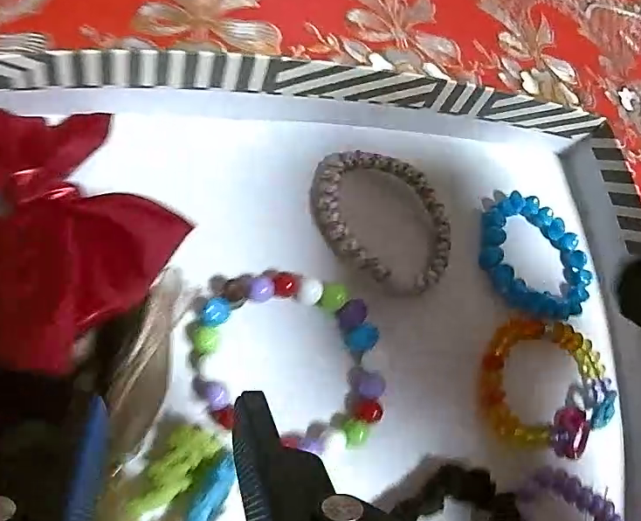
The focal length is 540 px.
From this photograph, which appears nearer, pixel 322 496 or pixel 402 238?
pixel 322 496

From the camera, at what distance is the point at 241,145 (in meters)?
0.20

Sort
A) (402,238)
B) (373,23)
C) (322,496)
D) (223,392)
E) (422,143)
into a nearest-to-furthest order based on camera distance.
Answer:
(322,496), (223,392), (402,238), (422,143), (373,23)

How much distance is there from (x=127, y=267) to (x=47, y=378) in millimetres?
38

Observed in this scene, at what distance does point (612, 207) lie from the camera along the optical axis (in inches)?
9.60

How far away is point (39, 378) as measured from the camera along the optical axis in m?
0.12

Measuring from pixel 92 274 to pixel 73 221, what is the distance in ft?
0.06

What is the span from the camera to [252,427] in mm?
105

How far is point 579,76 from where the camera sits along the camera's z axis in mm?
319

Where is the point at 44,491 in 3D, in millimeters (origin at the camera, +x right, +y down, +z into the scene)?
(-42, 37, 71)

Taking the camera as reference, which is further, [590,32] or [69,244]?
[590,32]

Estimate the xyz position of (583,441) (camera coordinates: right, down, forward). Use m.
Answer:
(0.119, 0.074, 0.205)

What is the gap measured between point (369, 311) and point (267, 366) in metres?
0.04

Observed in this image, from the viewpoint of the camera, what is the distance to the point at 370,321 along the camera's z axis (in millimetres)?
195

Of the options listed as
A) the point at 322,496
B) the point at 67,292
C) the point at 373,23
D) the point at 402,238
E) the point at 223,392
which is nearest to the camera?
the point at 322,496

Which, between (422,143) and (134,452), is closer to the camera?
(134,452)

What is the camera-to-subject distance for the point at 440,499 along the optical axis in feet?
0.57

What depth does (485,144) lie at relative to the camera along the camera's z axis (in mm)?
249

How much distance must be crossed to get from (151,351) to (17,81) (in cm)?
11.1

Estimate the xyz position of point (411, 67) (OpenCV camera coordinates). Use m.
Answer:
(0.050, -0.096, 0.260)

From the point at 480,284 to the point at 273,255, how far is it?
3.51 inches

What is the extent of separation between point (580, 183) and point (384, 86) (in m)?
0.13

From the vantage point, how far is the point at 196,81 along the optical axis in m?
0.18
